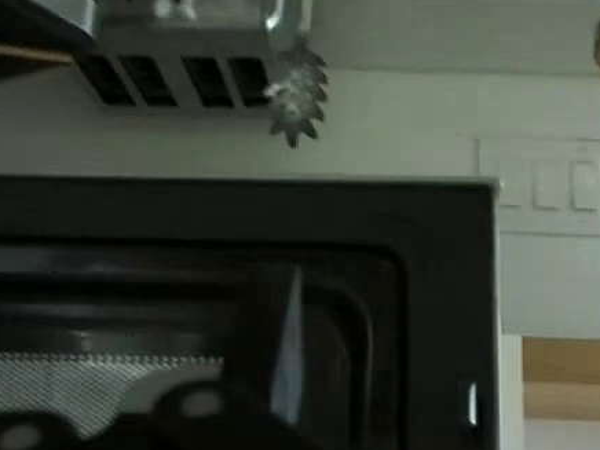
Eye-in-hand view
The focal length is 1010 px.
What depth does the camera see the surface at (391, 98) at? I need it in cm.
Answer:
Approx. 121.3 cm.
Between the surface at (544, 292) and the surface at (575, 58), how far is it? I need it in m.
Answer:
Approx. 0.290 m.
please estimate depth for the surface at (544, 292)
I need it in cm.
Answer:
Approx. 114.7 cm.
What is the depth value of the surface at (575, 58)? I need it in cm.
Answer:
Approx. 119.8 cm.
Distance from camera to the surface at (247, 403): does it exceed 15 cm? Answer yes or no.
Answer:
No.
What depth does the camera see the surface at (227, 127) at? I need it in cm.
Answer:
Approx. 118.6 cm.
